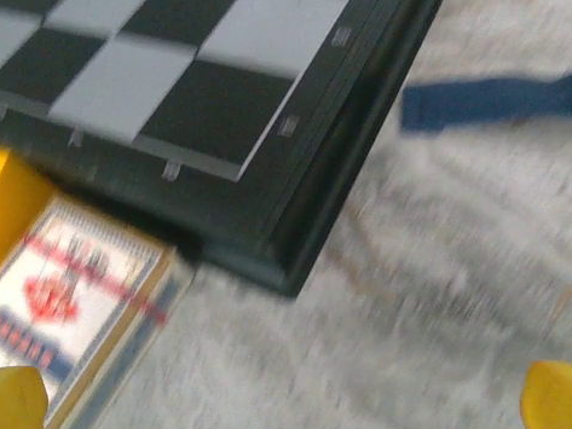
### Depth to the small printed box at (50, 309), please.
~15.0 centimetres

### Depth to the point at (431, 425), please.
~13.0 centimetres

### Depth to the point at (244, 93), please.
~15.1 centimetres

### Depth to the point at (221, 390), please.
~14.5 centimetres

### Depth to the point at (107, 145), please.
~15.0 centimetres

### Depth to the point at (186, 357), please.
~15.2 centimetres

